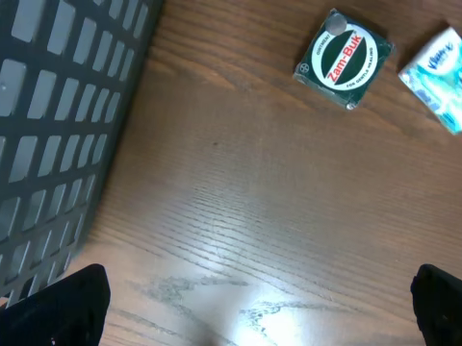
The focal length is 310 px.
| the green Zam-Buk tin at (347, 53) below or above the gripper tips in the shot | Above. |
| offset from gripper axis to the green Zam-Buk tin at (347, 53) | Right: 7.7 centimeters, up: 4.8 centimeters. |
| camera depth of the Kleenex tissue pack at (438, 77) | 26.1 centimeters. |
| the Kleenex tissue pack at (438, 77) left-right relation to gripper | Right. |
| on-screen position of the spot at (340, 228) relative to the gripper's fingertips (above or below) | Above. |
